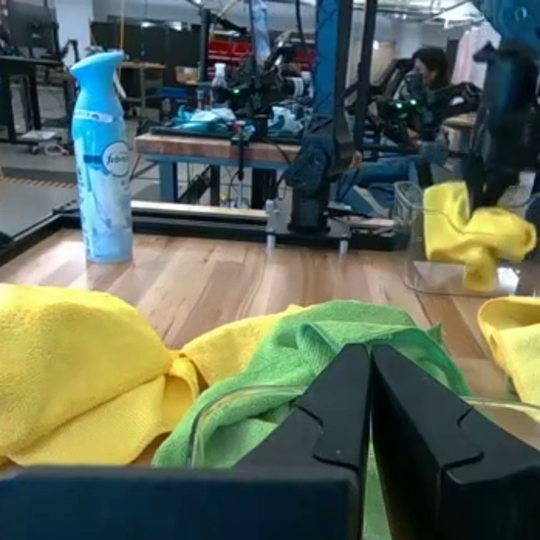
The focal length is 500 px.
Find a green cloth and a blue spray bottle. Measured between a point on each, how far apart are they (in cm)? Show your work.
Green cloth: pixel (311, 333), depth ~ 35.4 cm
Blue spray bottle: pixel (98, 115), depth ~ 56.3 cm
Difference across the image ~ 33.5 cm
Depth difference = 56.3 - 35.4 = 20.9 cm
Total distance = sqrt(difference across the image**2 + depth difference**2) = sqrt(33.5**2 + 20.9**2) = 39.5 cm
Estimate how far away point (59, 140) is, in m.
4.70
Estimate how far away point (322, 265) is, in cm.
68.6
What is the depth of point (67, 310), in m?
0.35
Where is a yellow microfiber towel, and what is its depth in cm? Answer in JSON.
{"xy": [33, 376], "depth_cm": 30.2}
